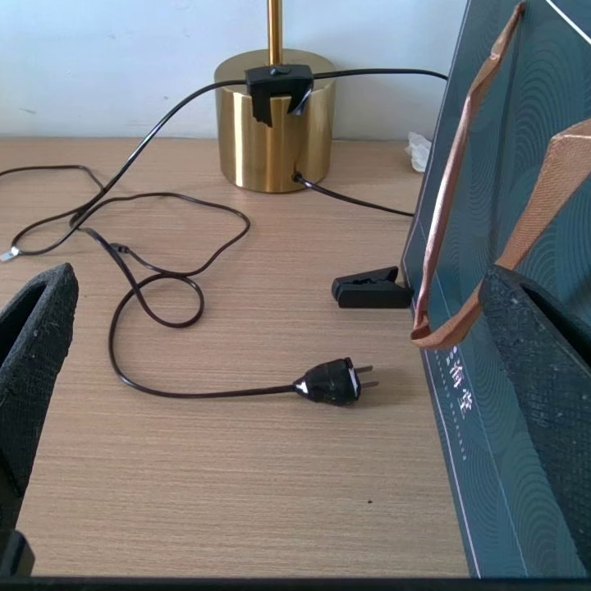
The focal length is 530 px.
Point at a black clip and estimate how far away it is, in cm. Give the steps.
Position in the image: (364, 290)
Opposite edges: (332, 287), (408, 287)
Apparent span = 408 - 332 = 76 px
True span ≈ 6.3 cm
Distance from the camera = focal length × true span / apparent span = 530 × 6.3 / 76 = 43.9 cm
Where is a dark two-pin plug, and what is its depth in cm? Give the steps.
Position in the image: (328, 384)
Opposite edges: (327, 363), (343, 405)
Apparent span = √((343 - 327)² + (405 - 363)²) = 45 px
True span ≈ 3.1 cm
Distance from the camera = focal length × true span / apparent span = 530 × 3.1 / 45 = 36.5 cm
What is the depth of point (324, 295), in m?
0.455
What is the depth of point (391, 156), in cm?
60.0
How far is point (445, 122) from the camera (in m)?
0.356
